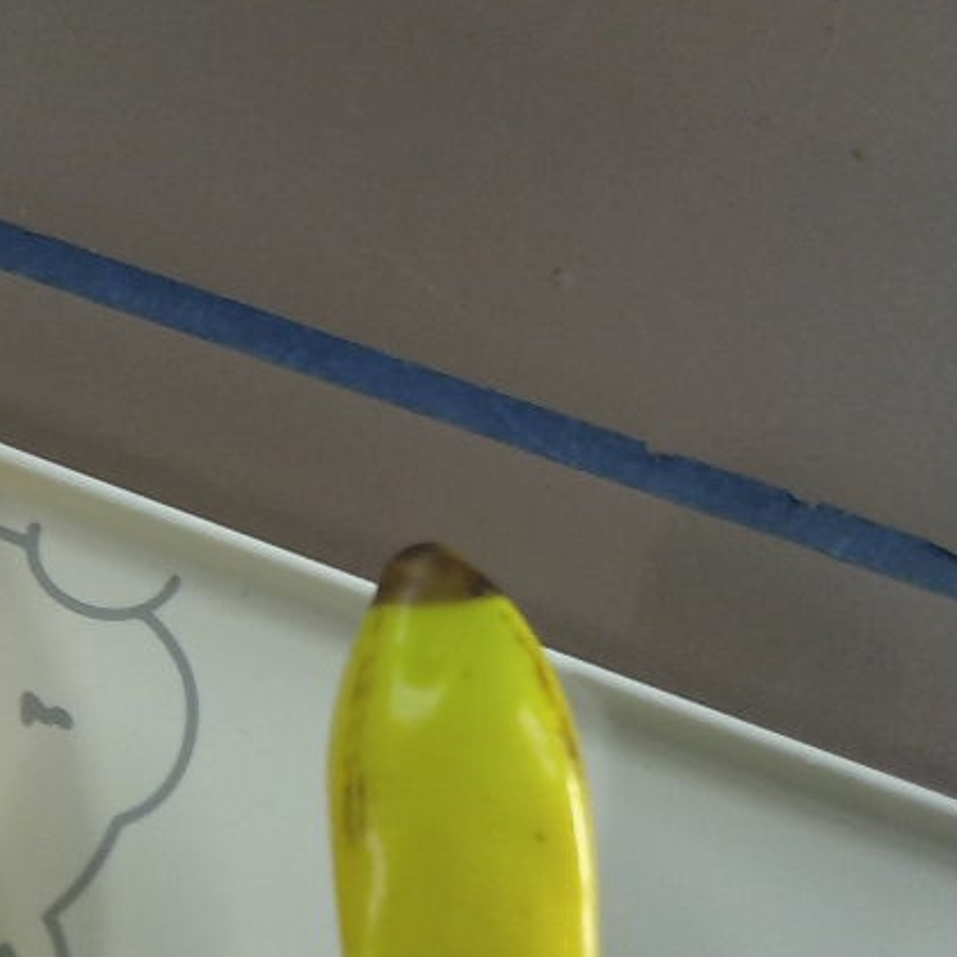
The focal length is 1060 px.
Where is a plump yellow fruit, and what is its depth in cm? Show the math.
Position in the image: (460, 793)
Endpoints: (332, 798), (585, 786)
Apparent size = √((585 - 332)² + (798 - 786)²) = 253 px
Physical size ≈ 2.9 cm
Depth = focal length · physical size / apparent size = 1060 · 2.9 / 253 = 12.2 cm
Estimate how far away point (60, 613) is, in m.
0.206
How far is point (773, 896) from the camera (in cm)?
20.2
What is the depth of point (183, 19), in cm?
22.8
